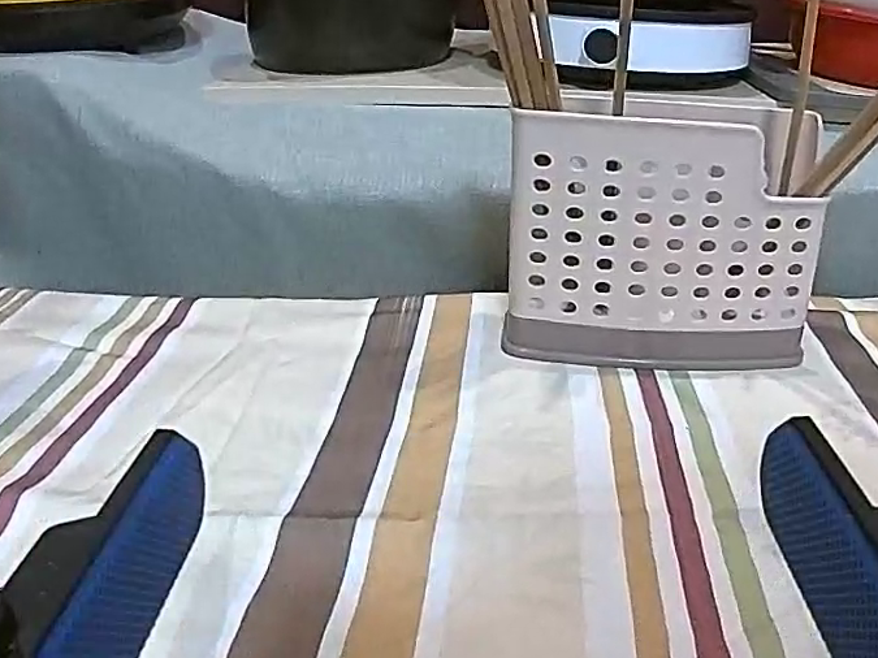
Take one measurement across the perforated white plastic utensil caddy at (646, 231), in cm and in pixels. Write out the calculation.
Real size: about 18.1 cm
Edge pixels: (511, 226), (821, 239)
Size in the image = sqrt((821 - 511)^2 + (239 - 226)^2) = 310 px
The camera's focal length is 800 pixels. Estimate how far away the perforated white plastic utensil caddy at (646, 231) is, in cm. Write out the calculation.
Distance from the camera = focal length * real size / size in the image = 800 * 18.1 / 310 = 46.7 cm
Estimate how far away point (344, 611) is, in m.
0.267
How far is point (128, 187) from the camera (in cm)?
61.5
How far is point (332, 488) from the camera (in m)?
0.341
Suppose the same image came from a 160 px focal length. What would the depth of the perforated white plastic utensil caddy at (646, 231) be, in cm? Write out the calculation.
Distance from the camera = focal length * real size / size in the image = 160 * 18.1 / 310 = 9.3 cm
